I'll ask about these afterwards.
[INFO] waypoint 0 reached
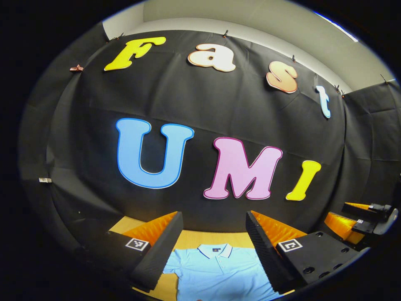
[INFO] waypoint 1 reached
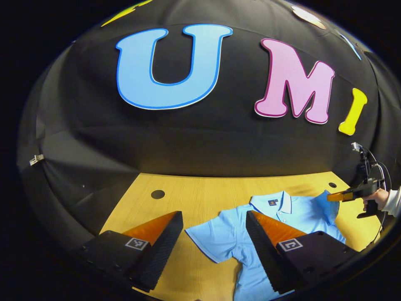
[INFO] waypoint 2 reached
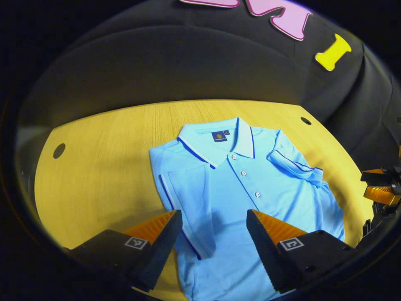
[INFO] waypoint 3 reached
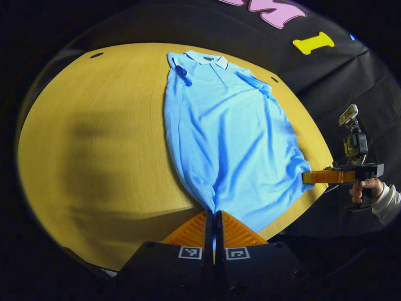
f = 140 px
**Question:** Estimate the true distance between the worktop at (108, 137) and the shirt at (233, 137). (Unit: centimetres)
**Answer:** ~19.6 cm

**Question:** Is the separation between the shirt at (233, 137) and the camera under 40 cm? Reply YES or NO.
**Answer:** YES

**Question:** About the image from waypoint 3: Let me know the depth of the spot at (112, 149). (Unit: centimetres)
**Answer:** Looks like 15.1 cm.

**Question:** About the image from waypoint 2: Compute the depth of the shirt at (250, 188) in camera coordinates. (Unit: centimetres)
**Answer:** 20.1 cm, roughly.

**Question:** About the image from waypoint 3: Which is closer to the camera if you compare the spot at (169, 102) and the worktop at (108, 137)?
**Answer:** That would be the worktop at (108, 137).

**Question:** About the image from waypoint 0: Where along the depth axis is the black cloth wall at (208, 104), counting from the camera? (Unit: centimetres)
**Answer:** I'd say 53.1 cm.

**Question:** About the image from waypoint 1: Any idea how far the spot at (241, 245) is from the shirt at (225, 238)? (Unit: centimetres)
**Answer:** Just about 5.0 cm.

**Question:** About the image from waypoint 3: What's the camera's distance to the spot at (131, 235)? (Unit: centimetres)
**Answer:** Somewhere near 10.6 cm.

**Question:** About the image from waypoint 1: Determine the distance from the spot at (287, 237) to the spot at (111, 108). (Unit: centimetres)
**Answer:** Roughly 50.5 cm.

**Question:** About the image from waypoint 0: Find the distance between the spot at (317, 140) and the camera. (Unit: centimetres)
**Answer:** Depth: 54.3 cm.

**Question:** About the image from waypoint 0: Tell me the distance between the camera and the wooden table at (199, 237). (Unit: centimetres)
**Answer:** Looks like 61.7 cm.

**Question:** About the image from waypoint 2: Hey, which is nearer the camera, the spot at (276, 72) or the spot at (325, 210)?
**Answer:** The spot at (325, 210), it seems.

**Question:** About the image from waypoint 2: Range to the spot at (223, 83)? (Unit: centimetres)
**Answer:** I'd say 33.0 cm.

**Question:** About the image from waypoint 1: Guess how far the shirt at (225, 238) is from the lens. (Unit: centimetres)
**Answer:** I'd estimate 28.6 cm.

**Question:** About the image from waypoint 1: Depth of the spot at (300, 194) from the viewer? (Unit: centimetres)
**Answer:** I'd estimate 41.8 cm.

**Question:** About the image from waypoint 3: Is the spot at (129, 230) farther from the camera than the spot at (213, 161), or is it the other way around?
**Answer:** Probably the spot at (213, 161).

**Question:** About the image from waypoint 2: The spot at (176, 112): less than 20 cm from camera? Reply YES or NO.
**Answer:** NO

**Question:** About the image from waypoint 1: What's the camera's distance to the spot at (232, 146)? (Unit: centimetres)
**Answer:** Roughly 43.6 cm.

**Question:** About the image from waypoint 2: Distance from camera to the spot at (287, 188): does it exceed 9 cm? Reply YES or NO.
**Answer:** YES

